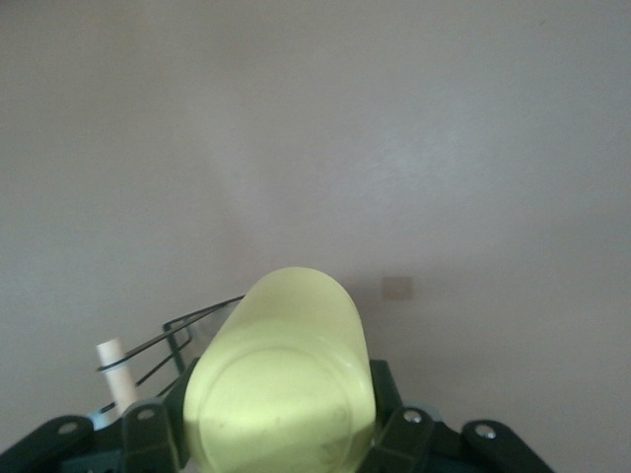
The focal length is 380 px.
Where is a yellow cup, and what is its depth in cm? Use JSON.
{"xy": [279, 401], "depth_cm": 10.8}
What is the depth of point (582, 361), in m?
0.353
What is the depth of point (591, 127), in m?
0.345
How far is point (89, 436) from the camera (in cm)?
10.8
